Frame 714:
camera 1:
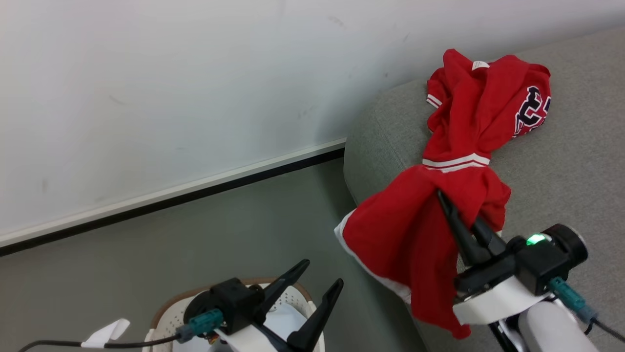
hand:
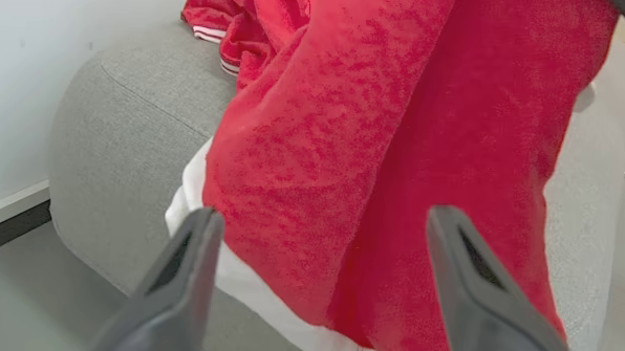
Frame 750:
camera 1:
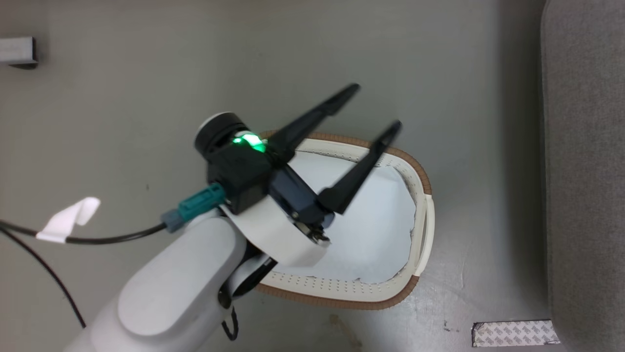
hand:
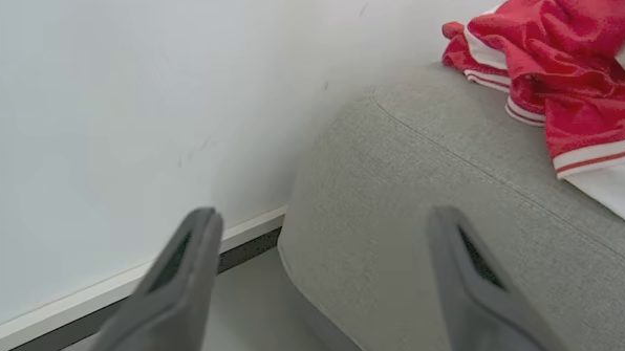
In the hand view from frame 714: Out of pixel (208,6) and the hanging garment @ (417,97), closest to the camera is the hanging garment @ (417,97).
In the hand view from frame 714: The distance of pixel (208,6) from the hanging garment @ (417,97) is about 416 mm.
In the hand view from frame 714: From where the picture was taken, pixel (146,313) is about 80 mm away.
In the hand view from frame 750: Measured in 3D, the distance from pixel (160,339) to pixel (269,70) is 507 mm.
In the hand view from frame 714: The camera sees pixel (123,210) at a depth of 507 mm.
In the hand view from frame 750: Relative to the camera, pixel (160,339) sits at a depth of 79 mm.
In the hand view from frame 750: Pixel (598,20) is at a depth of 449 mm.
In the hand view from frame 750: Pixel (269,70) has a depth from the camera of 565 mm.
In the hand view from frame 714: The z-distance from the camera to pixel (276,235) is 191 mm.
